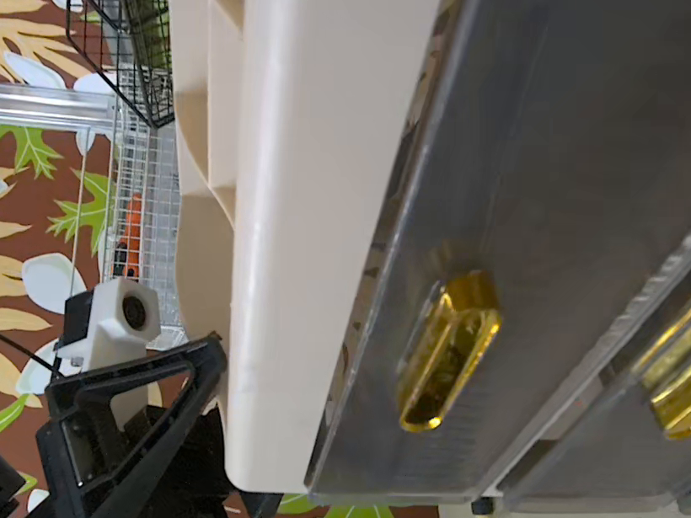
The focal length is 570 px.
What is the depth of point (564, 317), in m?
0.130
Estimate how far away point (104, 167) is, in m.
0.760
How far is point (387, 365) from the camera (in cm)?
14.0
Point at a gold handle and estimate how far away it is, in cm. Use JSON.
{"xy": [461, 317], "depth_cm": 11.8}
